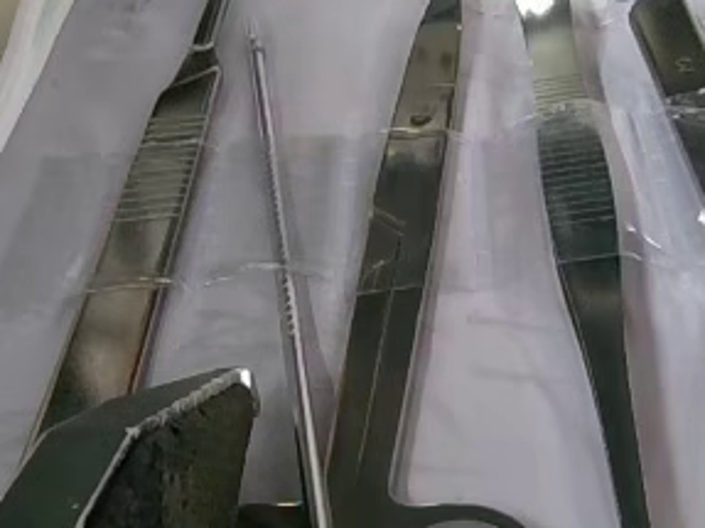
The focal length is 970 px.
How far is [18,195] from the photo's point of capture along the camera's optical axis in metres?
0.15

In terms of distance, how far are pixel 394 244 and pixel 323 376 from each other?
0.02m

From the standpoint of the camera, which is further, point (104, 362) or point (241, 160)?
point (241, 160)

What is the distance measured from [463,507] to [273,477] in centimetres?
2.2

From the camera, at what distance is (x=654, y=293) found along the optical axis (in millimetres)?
111

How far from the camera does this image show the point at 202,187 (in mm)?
137

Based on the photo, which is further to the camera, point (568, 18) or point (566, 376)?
point (568, 18)

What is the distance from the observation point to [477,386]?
0.10 m

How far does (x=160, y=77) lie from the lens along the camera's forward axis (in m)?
0.16

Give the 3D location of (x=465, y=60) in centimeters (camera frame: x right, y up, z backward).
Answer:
(1.8, 3.2, -15.2)

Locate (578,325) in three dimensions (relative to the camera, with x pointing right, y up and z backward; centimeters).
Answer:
(2.6, -0.7, -11.0)

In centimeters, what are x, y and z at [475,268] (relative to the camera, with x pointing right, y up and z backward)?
(1.5, -0.1, -11.8)

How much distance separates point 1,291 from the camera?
13.6cm

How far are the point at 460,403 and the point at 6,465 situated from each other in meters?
0.05

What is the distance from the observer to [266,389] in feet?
0.37

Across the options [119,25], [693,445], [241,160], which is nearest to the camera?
[693,445]

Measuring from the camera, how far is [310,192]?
0.13m

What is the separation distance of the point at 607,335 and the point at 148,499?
0.06m

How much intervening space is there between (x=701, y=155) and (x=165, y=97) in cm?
8.2

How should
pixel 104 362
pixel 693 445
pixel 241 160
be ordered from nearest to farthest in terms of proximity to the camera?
pixel 693 445, pixel 104 362, pixel 241 160

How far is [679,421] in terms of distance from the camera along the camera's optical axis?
98 millimetres

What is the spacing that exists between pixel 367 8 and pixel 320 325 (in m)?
0.07

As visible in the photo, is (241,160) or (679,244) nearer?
(679,244)
